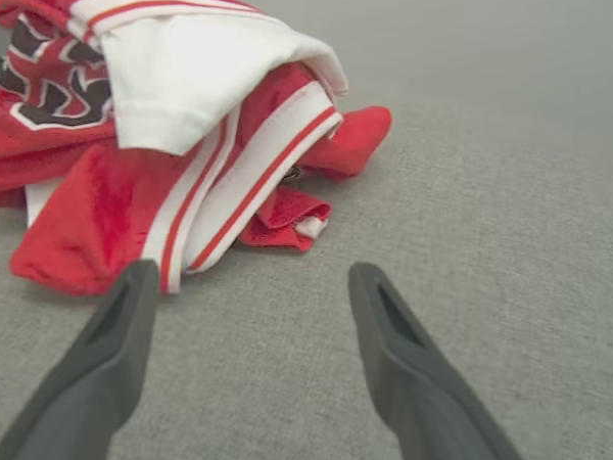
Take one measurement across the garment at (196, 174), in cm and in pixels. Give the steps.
True span ≈ 16.1 cm
Edges: (5, 63), (312, 242)
Span in the image = √((312 - 5)² + (242 - 63)²) = 355 px
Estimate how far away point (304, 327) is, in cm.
20.5
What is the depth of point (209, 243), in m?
0.209
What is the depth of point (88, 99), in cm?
21.0
